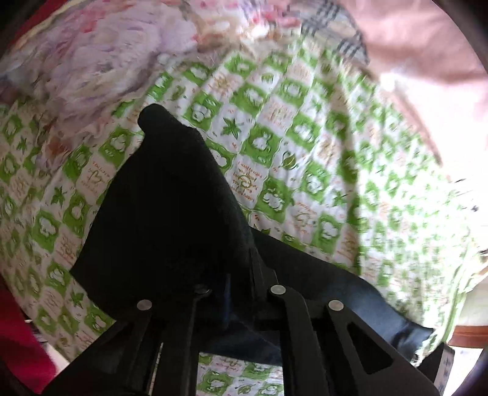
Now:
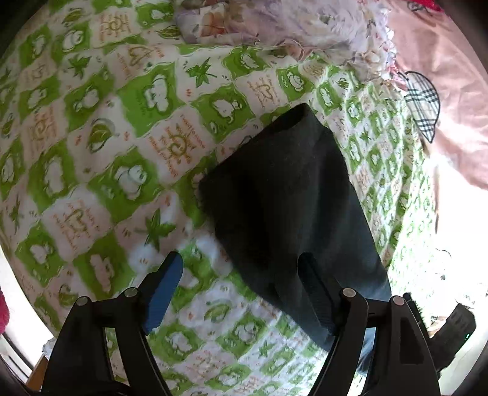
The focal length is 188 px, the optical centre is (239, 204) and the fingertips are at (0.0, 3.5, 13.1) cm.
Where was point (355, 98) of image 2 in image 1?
[199, 95]
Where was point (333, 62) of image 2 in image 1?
[158, 82]
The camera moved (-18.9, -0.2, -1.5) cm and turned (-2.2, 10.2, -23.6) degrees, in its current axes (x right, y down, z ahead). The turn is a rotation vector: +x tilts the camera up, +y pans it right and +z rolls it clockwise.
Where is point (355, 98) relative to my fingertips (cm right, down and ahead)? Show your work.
Same point in image 1: (199, 95)
Lens distortion: too large to triangulate
Estimated depth ≈ 20.2 cm
Right of the camera ≈ 16.7 cm
Down from the camera ≈ -15.4 cm
From the fingertips = (right, down, depth) − fingertips = (16.7, -15.4, 20.2) − (0.0, 3.5, 13.1) = (16.7, -18.9, 7.1) cm
If I closed now, would that point be between the fingertips? no
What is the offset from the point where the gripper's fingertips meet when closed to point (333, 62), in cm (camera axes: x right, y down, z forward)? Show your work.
Same point in image 1: (158, 82)
Lens distortion: too large to triangulate
Estimated depth ≈ 17.9 cm
Right of the camera ≈ 12.8 cm
Down from the camera ≈ -19.5 cm
From the fingertips = (right, down, depth) − fingertips = (12.8, -19.5, 17.9) − (0.0, 3.5, 13.1) = (12.8, -23.0, 4.8) cm
If I closed now, would that point be between the fingertips? no
